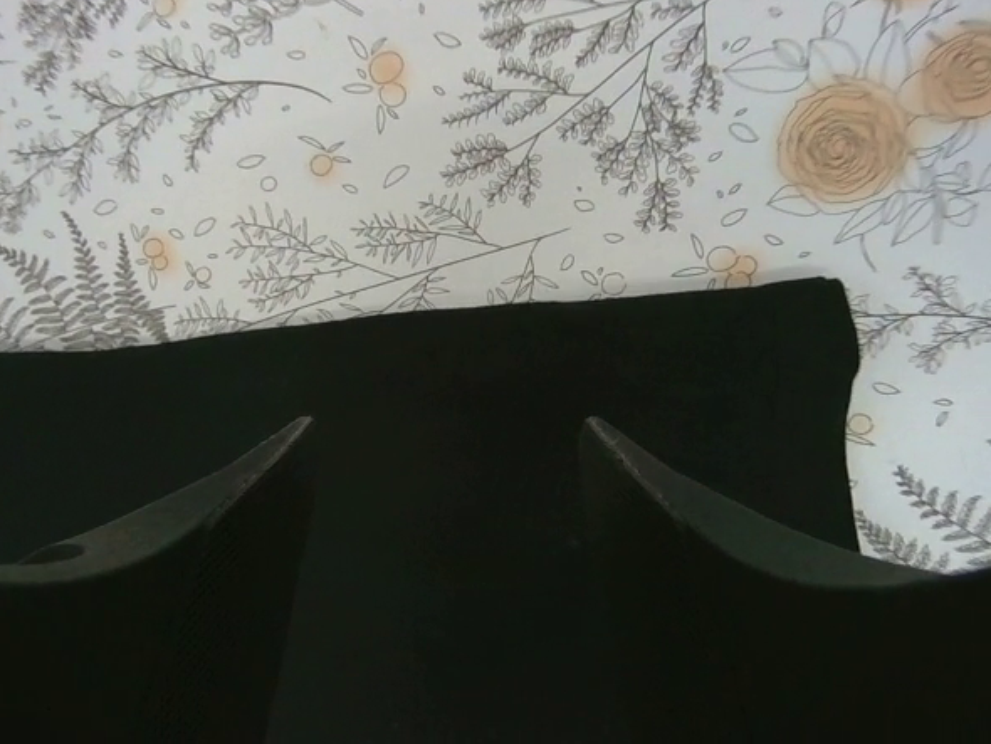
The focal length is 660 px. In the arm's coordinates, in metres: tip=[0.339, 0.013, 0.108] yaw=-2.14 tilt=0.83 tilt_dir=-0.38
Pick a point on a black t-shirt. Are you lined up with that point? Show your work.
Black t-shirt: at (420, 373)
Where the gripper would land if lowered vertically: (501, 387)
Offset right in the image ≈ -0.030 m
Offset up in the image ≈ 0.004 m
Image right, in the arm's axes = (cos(yaw), sin(yaw)) = (cos(-2.14), sin(-2.14)) = (-0.539, -0.842)
Image up, in the arm's axes = (-sin(yaw), cos(yaw)) = (0.842, -0.539)
Move = offset right * image right + offset up * image up = -0.030 * (-0.539, -0.842) + 0.004 * (0.842, -0.539) = (0.020, 0.023) m
Goal = tip + move = (0.339, 0.013) + (0.020, 0.023) = (0.359, 0.036) m
Length of the move = sqrt(0.020^2 + 0.023^2) = 0.030 m
Lined up (within 0.02 m)? 0.030 >= 0.02, so no
